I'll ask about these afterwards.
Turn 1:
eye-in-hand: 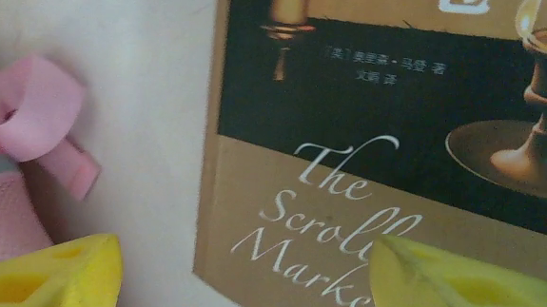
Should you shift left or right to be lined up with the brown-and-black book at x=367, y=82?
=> Right
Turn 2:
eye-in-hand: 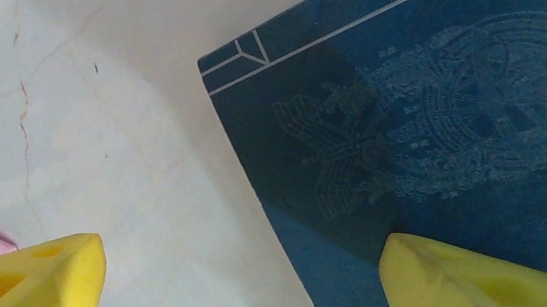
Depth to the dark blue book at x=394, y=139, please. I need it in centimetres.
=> 8.2 centimetres
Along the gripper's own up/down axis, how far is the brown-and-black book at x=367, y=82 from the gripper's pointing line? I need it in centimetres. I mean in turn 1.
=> Up: 3.5 centimetres
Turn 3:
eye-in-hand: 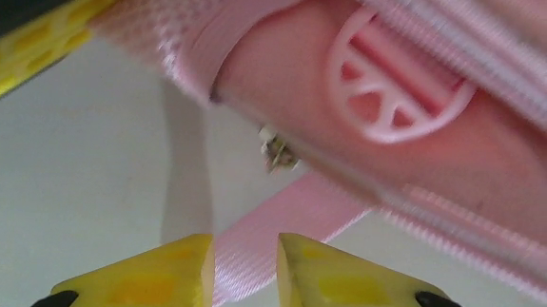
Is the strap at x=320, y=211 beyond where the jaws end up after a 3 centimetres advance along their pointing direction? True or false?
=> True
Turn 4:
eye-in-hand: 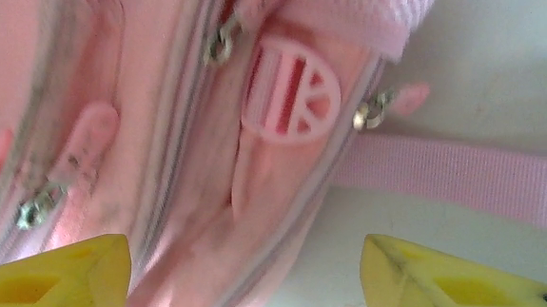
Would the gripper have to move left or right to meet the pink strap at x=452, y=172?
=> Right
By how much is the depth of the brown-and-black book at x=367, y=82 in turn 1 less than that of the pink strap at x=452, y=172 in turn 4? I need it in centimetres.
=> 4.9 centimetres
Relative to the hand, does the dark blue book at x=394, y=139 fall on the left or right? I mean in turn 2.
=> Right
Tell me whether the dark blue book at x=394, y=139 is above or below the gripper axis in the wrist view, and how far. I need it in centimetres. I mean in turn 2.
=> Up: 3.1 centimetres
